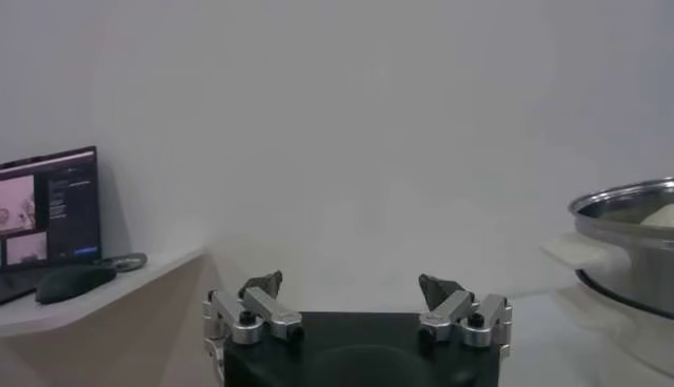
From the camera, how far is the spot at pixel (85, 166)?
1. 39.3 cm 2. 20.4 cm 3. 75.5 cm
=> 3.
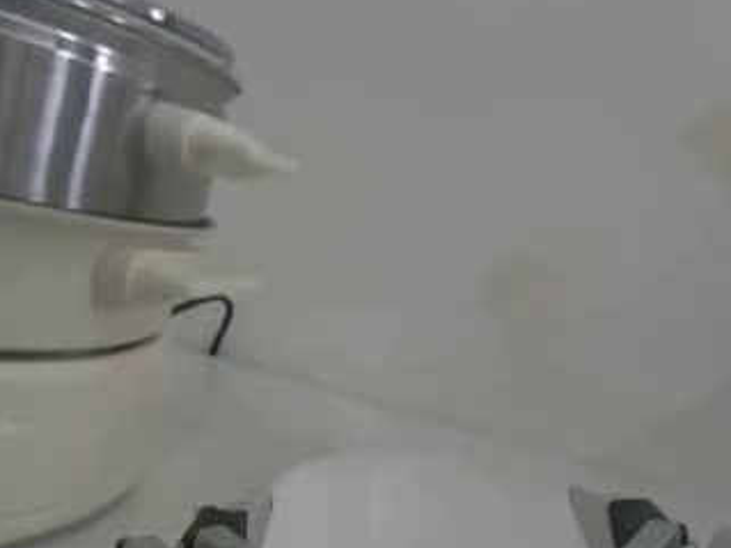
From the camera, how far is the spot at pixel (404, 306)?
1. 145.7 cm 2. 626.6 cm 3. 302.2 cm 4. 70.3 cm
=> 4.
